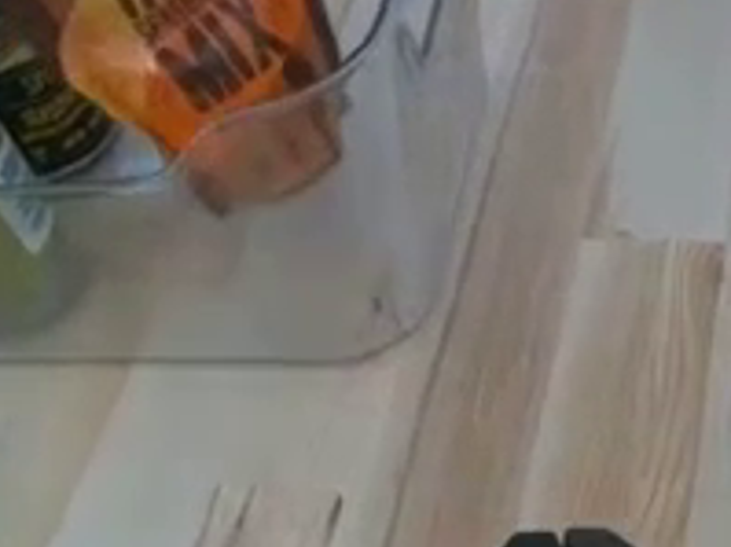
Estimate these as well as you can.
distance camera pixel <383, 273>
Answer:
I'd estimate 33.3 cm.
Camera-to-pixel <721, 214> range?
Answer:
Somewhere near 35.5 cm.
Please tell me the depth of pixel <405, 255> as seen from the camera.
Answer:
Close to 33.4 cm.
Say whether pixel <560, 438> is located less than 10 cm from the camera that shot this. Reply YES or NO.
Answer:
NO
